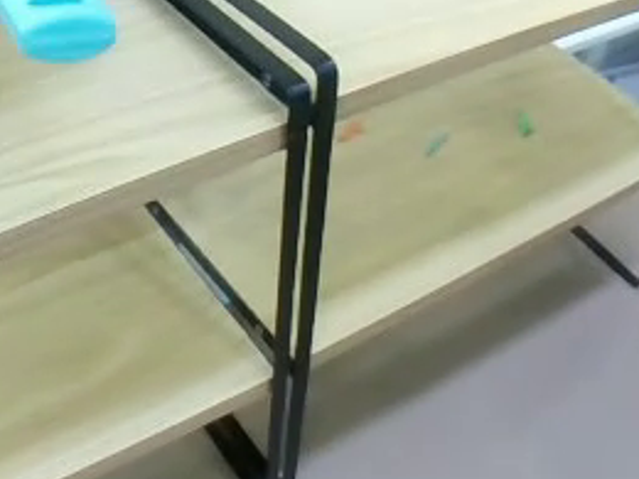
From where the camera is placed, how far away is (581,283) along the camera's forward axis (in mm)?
797

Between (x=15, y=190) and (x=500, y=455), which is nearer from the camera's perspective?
(x=15, y=190)

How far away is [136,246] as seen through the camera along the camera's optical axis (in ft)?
1.860

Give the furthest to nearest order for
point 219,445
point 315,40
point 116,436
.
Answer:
point 219,445 → point 116,436 → point 315,40

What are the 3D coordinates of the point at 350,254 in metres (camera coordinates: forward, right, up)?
(0.575, 0.020, -0.009)

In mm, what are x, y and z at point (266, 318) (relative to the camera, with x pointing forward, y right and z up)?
(533, -31, -47)

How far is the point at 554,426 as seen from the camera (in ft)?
2.252

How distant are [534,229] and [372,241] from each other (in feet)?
0.381

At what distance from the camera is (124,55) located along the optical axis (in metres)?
0.403

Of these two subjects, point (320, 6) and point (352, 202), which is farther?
point (352, 202)

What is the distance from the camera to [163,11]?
0.432 m

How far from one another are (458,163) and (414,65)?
243mm

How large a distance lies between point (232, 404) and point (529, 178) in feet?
0.943

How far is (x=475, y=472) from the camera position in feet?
2.138

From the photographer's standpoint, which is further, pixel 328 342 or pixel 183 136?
pixel 328 342

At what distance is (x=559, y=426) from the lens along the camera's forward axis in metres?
0.687

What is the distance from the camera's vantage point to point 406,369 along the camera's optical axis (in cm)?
71.3

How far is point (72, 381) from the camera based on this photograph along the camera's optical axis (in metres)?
0.488

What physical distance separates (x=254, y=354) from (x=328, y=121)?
18.0 cm

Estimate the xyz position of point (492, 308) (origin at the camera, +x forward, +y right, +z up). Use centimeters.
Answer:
(76.7, 15.2, -5.7)

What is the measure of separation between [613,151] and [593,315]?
16.7 centimetres

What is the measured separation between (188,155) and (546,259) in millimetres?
533

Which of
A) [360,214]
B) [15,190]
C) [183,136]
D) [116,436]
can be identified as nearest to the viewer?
[15,190]
